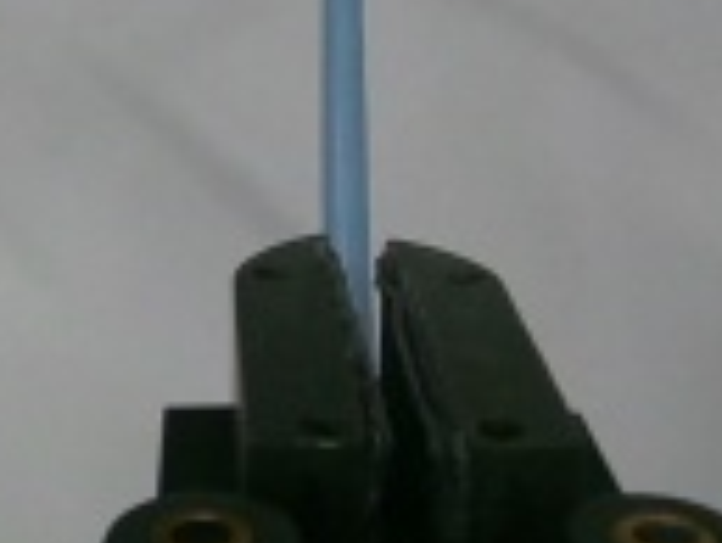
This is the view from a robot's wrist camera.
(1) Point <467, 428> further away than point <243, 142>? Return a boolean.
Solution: false
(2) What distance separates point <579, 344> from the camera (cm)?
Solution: The depth is 17.1 cm.
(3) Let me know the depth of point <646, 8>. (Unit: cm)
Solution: Depth: 19.4 cm.
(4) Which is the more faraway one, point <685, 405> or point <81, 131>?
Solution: That's point <81, 131>.
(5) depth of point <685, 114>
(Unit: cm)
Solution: It's 18.5 cm away.
